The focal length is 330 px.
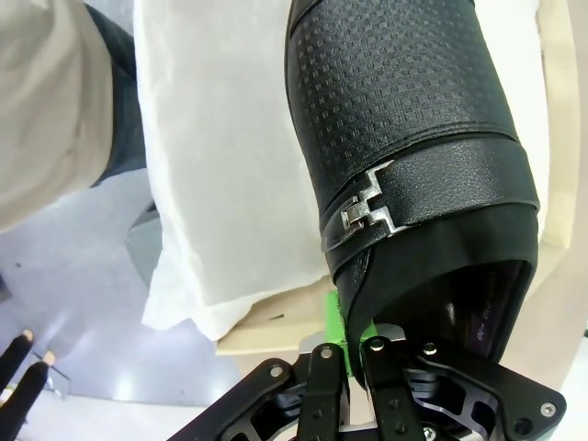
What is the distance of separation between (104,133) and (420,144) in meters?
0.467

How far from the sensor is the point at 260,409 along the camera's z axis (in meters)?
0.094

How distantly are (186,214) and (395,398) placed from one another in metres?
0.190

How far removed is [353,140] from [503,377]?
0.093 metres

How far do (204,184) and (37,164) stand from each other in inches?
9.40

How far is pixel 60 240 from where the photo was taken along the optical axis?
135.3cm

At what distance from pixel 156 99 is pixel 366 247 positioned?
173 mm

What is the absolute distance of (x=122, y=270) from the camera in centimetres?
140.4

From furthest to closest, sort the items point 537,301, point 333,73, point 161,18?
point 537,301 → point 161,18 → point 333,73

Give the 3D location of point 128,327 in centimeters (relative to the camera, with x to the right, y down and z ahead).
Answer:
(-86.7, 52.6, 152.9)

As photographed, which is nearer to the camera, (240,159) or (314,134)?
(314,134)

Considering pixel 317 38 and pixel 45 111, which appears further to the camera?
pixel 45 111

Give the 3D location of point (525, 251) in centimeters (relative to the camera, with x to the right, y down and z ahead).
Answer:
(7.8, 0.9, 9.4)

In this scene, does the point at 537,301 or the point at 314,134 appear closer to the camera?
the point at 314,134

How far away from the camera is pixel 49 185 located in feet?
1.118

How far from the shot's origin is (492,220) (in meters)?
0.090

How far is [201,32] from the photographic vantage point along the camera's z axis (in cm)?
21.7

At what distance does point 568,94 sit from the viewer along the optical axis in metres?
0.260

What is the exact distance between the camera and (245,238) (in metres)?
0.272

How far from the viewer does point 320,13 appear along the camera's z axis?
0.111 metres

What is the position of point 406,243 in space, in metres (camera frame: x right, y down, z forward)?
(0.034, 0.005, 0.098)

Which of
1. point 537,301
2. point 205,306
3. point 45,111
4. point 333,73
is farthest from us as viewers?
point 537,301

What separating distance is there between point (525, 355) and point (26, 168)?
75.0 cm
